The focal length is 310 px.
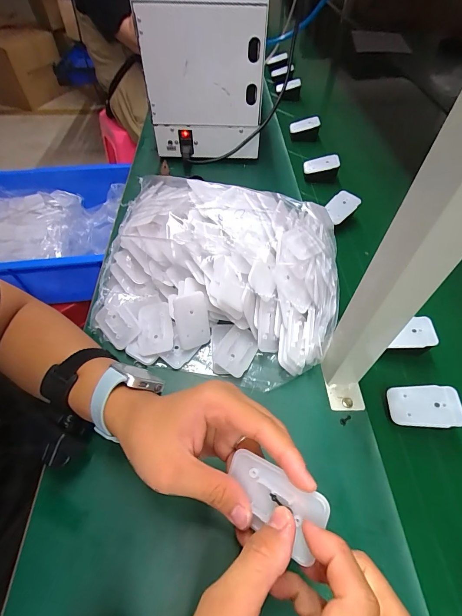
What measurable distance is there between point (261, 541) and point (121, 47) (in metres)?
1.440

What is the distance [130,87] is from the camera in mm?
1193

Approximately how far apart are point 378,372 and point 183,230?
1.044 feet

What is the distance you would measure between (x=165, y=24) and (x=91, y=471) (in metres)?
0.638

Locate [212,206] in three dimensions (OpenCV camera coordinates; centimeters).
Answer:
(-2.5, -13.5, 41.5)

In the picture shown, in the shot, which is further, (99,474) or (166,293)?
(166,293)

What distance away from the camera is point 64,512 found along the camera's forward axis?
0.965ft

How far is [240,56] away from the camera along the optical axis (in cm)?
52.6

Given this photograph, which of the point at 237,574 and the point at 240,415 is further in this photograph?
the point at 240,415

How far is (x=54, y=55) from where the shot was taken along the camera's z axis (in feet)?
4.349

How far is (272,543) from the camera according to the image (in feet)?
0.563

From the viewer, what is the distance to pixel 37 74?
1.412m

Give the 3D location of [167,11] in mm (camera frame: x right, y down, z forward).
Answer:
(-96, -449, 474)

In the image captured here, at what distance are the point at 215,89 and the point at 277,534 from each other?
2.162 ft

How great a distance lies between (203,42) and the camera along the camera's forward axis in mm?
500

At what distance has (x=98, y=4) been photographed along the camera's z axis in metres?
1.014

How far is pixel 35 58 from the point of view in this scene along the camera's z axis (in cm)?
135.4

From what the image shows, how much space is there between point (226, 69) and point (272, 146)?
16.2 centimetres

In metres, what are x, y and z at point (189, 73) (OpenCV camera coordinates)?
(-0.073, -0.418, 0.559)

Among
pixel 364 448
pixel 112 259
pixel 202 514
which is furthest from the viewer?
pixel 112 259

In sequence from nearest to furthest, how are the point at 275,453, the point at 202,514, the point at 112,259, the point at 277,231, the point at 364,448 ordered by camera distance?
the point at 275,453 → the point at 202,514 → the point at 364,448 → the point at 277,231 → the point at 112,259

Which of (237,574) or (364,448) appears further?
(364,448)

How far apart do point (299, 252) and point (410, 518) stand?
1.024ft
